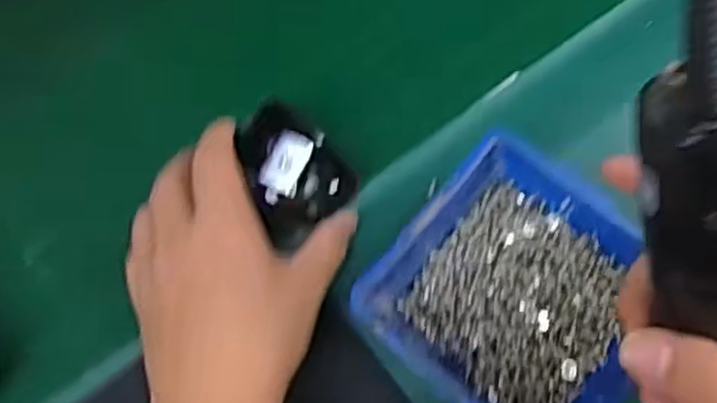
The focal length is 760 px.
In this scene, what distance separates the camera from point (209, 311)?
340mm

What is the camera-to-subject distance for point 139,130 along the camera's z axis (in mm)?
531

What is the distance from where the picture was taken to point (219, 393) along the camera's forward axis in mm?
325

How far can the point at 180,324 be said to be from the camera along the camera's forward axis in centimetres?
34.9

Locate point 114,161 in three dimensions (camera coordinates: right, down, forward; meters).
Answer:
(-0.150, -0.028, 0.504)

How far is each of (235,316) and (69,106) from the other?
229 millimetres

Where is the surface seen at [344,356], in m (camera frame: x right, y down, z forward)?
(-0.005, 0.075, 0.391)

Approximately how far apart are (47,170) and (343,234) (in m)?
0.183

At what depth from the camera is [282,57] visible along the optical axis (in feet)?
2.018

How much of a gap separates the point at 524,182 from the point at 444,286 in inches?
2.63

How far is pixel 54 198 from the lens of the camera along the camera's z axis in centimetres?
45.7

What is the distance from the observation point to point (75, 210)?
47.2 centimetres

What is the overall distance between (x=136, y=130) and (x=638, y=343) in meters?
0.379

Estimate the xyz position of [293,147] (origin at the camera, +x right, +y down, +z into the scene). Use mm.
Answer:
(-34, -31, 427)

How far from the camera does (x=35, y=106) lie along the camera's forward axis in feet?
1.576

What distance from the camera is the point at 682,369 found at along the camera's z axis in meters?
0.246
